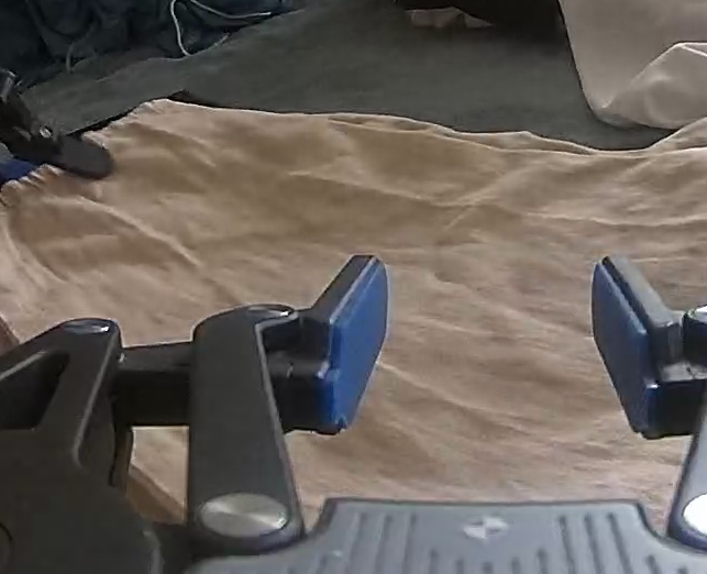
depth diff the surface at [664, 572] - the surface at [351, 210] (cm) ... -27.1
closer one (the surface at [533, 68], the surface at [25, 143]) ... surface at [25, 143]
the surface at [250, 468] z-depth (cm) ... 7.2
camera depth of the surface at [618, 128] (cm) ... 37.7
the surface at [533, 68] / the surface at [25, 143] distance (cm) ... 29.9
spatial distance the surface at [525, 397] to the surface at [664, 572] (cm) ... 16.8
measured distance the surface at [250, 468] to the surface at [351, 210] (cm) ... 25.8
